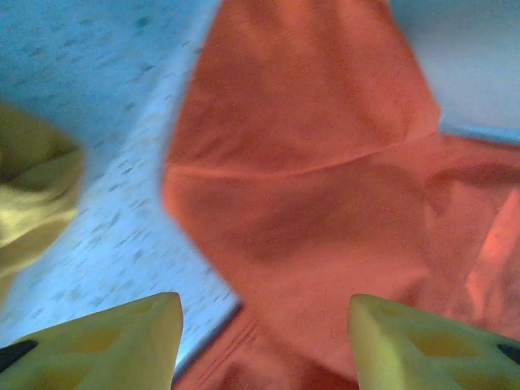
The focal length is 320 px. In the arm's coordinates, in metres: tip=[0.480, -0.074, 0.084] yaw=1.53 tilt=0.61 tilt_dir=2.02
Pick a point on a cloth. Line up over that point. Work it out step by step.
Cloth: at (41, 162)
Spot straight below the gripper: (191, 243)
Gap right in the picture ~ -0.054 m
Gap up in the picture ~ 0.042 m
Picture right, in the arm's axes = (cos(yaw), sin(yaw)) = (cos(1.53), sin(1.53)) = (0.041, 0.999)
Picture up, in the arm's axes = (-sin(yaw), cos(yaw)) = (-0.999, 0.041)
Move = gap right * picture right + gap up * picture up = -0.054 * (0.041, 0.999) + 0.042 * (-0.999, 0.041) = (-0.044, -0.052) m
Goal = tip + move = (0.480, -0.074) + (-0.044, -0.052) = (0.436, -0.126) m
Length of the move = sqrt((-0.044)**2 + (-0.052)**2) = 0.068 m
Lined up before moving (within 0.02 m)? 0.068 >= 0.02, so no
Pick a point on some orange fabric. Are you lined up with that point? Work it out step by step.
Orange fabric: at (314, 182)
Spot straight below the gripper: (191, 243)
Gap right in the picture ~ 0.073 m
Gap up in the picture ~ 0.023 m
Picture right, in the arm's axes = (cos(yaw), sin(yaw)) = (cos(1.53), sin(1.53)) = (0.041, 0.999)
Picture up, in the arm's axes = (-sin(yaw), cos(yaw)) = (-0.999, 0.041)
Move = gap right * picture right + gap up * picture up = 0.073 * (0.041, 0.999) + 0.023 * (-0.999, 0.041) = (-0.020, 0.074) m
Goal = tip + move = (0.480, -0.074) + (-0.020, 0.074) = (0.460, 0.000) m
Length of the move = sqrt((-0.020)**2 + 0.074**2) = 0.077 m
Lined up (within 0.02 m)? 0.077 >= 0.02, so no
